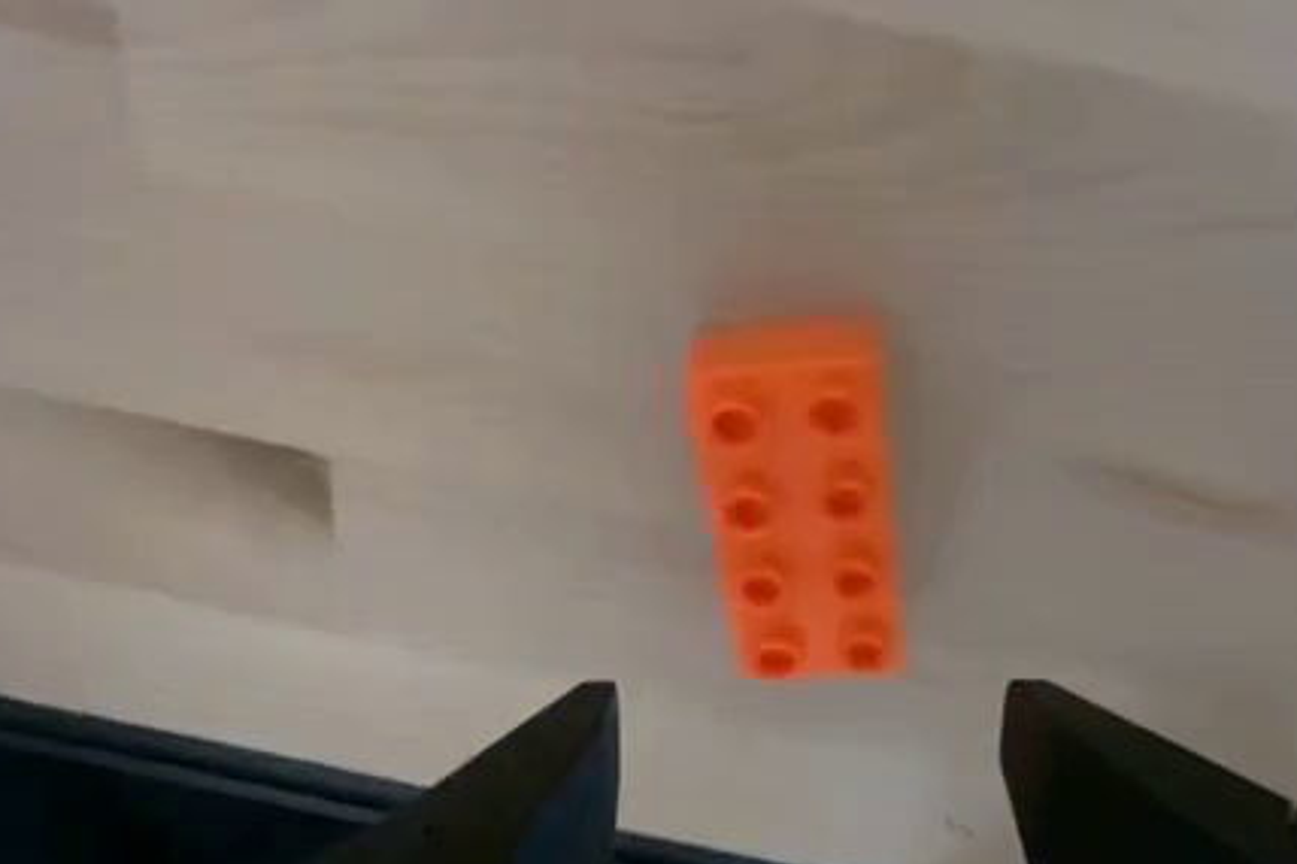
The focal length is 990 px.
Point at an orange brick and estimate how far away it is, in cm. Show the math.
Pixel: (798, 498)
Edge pixels: (780, 318), (811, 674)
Span in the image = √((811 - 780)² + (674 - 318)²) = 357 px
Real span ≈ 6.4 cm
Depth = focal length × real span / span in the image = 990 × 6.4 / 357 = 17.7 cm
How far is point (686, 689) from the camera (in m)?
0.219
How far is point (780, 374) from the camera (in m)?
0.154
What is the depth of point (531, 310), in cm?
17.0
